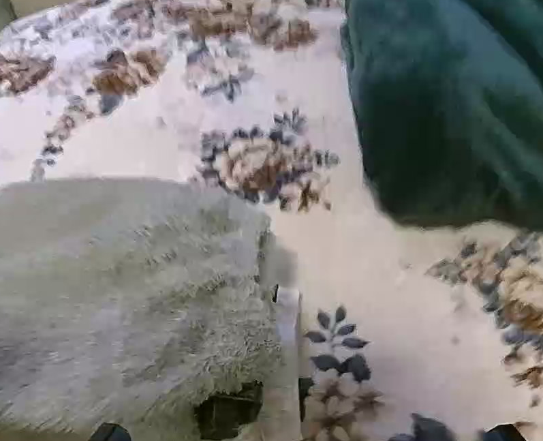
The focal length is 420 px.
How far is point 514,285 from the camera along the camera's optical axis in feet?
1.088

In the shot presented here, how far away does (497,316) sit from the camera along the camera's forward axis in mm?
313

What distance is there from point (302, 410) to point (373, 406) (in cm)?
5.2

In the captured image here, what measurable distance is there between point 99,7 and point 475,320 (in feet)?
3.051

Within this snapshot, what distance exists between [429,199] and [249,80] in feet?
0.942

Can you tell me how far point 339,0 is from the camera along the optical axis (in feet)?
2.239

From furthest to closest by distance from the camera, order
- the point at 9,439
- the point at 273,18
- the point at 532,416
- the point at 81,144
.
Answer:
1. the point at 273,18
2. the point at 81,144
3. the point at 532,416
4. the point at 9,439

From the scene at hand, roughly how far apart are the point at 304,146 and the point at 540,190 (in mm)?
241

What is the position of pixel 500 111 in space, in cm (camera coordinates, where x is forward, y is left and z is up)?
(30.7, -18.7, 10.0)

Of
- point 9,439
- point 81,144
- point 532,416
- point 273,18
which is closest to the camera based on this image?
point 9,439

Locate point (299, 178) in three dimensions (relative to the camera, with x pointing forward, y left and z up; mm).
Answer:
(412, -27, 41)

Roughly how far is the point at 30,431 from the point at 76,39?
2.405ft

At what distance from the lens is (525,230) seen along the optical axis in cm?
36.5

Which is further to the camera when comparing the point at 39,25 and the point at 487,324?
the point at 39,25

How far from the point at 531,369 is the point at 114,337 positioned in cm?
31.7

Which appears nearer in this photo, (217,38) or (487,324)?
(487,324)

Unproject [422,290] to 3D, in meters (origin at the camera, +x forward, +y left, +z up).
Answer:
(0.333, -0.127, -0.056)

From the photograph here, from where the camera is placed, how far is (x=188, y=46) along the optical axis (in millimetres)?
605

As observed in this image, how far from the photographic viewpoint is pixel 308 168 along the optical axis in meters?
0.421

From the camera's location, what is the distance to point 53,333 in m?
0.221

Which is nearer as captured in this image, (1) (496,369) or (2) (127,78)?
(1) (496,369)

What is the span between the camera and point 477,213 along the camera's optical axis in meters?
0.353

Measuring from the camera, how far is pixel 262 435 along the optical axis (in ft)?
0.849
